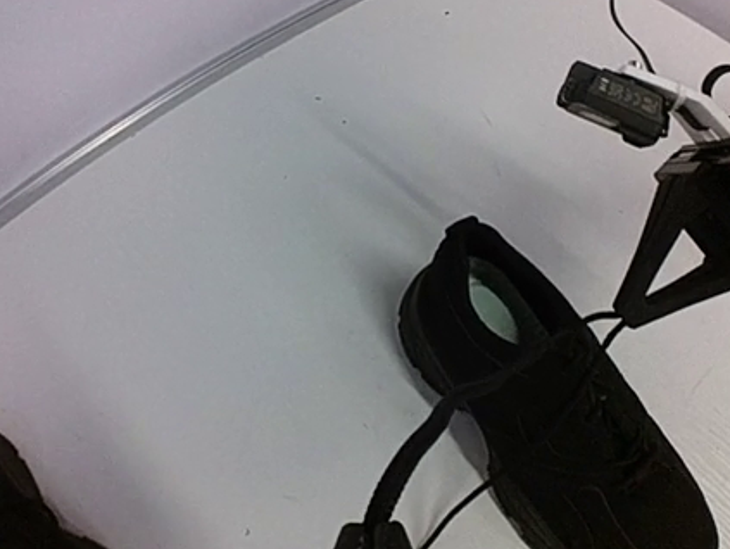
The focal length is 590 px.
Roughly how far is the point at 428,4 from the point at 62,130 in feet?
1.441

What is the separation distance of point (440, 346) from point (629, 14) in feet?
1.782

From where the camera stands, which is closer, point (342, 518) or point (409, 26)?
point (342, 518)

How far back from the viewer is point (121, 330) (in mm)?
440

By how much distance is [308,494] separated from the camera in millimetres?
375

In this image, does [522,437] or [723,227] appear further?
[522,437]

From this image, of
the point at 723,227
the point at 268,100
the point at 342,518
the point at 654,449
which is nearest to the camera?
the point at 723,227

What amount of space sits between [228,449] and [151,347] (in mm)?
104

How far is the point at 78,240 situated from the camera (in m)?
0.485

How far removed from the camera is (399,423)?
0.399m

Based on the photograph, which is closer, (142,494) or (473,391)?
(473,391)

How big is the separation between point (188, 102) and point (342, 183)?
199 millimetres

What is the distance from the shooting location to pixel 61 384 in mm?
417

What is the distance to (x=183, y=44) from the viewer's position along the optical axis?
58.6 centimetres

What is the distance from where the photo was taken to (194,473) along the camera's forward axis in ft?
1.257

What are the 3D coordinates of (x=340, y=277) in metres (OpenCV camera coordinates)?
(-0.019, 0.002, 0.460)

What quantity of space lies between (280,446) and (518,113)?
0.378 metres

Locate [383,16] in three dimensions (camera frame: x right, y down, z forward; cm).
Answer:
(2.1, -29.7, 63.3)

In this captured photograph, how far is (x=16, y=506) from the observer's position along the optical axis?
1.024ft

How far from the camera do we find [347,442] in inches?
15.49

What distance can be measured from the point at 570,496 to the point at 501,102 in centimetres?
38.3

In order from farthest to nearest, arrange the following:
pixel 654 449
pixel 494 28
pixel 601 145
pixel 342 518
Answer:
pixel 494 28
pixel 601 145
pixel 342 518
pixel 654 449

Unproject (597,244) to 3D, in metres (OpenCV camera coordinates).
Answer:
(0.196, -0.024, 0.467)
